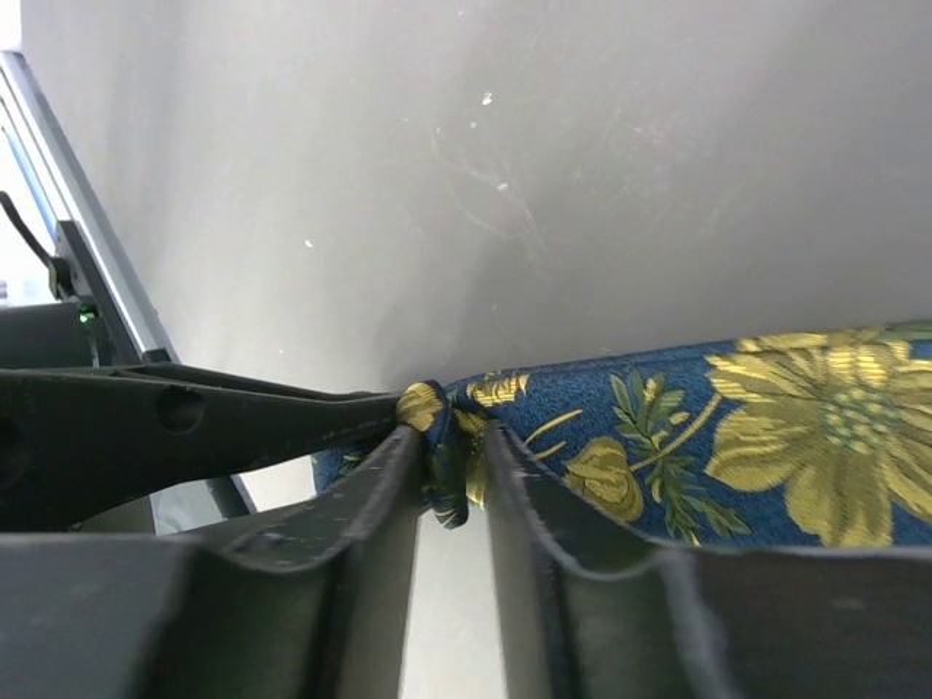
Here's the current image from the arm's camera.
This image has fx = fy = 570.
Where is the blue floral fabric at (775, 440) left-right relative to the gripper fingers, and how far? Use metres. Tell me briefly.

For the blue floral fabric at (775, 440): 0.054 meters to the right.

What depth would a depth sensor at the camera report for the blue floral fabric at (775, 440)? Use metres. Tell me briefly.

The camera is 0.093 meters from the blue floral fabric at (775, 440).

